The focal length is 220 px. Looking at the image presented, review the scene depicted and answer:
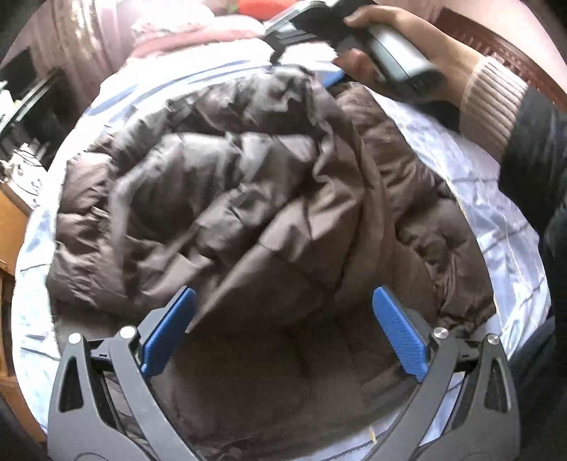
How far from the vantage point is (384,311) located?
9.4 cm

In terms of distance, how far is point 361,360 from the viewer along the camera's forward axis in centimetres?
16.1

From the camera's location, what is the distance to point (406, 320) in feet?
0.247

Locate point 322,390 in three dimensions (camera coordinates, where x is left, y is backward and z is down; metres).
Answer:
(-0.033, -0.148, 0.145)

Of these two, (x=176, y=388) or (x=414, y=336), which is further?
(x=176, y=388)

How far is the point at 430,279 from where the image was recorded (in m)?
0.191

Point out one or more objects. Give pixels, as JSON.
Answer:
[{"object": "crumpled brown puffer jacket", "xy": [248, 198]}, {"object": "blue striped bedsheet", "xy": [496, 212]}]

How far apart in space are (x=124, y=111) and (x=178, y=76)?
0.178 metres

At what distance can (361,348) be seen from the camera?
0.542ft

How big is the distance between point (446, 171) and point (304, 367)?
0.399 meters

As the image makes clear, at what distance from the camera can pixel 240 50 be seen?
58.1 centimetres

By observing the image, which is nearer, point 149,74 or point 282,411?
point 282,411

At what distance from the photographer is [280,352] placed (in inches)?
6.42

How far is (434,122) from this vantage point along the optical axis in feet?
1.338

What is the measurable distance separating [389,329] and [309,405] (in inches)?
4.88

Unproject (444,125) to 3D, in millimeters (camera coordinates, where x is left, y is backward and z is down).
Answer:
(-430, -417, -267)

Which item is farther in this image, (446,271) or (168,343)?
(446,271)

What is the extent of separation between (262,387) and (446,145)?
1.777 ft
